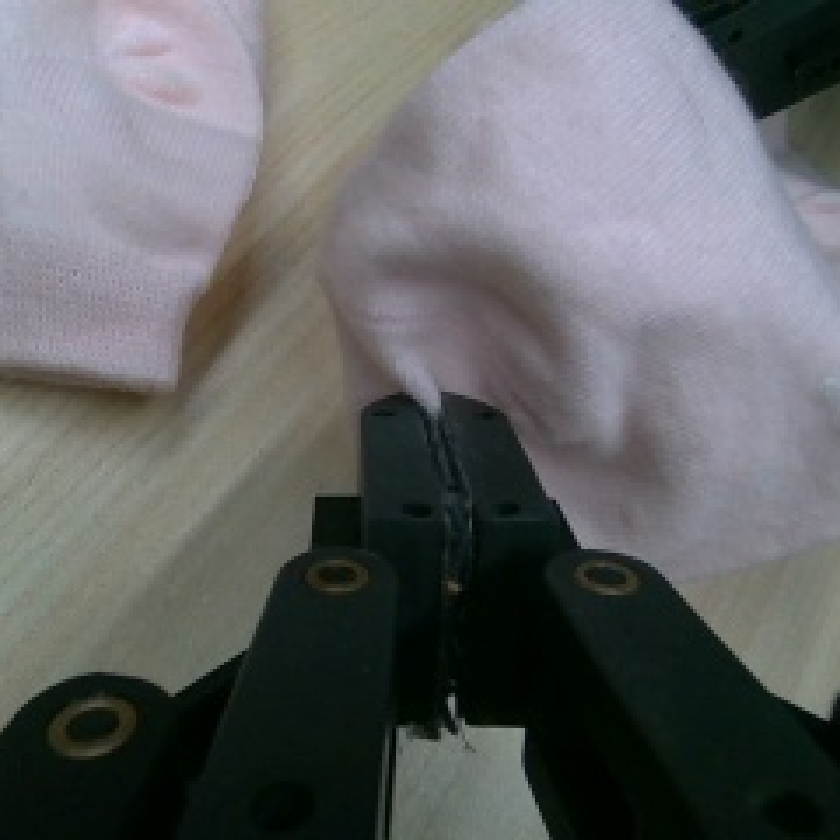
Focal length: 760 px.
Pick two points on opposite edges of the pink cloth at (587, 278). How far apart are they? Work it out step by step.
Actual size ≈ 8.0 cm
Edges: (414, 100), (838, 537)
Size in pixels = √((838 - 414)² + (537 - 100)²) = 609 px
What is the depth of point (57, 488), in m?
0.11
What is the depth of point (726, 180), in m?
0.09
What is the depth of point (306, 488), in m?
0.12
